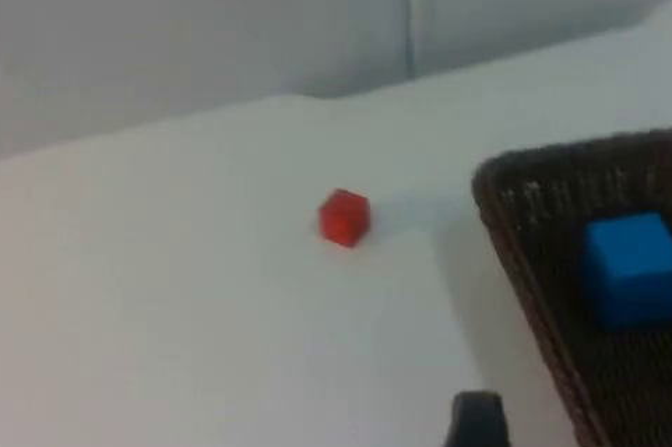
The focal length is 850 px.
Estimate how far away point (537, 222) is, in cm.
63.2
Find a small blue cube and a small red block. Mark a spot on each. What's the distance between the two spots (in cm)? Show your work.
Small blue cube: pixel (633, 261), depth ≈ 53.8 cm
Small red block: pixel (345, 215), depth ≈ 63.2 cm
Difference in the image plane ≈ 19.1 cm
Depth difference = 63.2 − 53.8 = 9.4 cm
Distance = √(difference in the image plane² + depth difference²) = √(19.1² + 9.4²) = 21.3 cm
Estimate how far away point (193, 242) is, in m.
0.655
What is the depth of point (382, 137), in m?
0.753
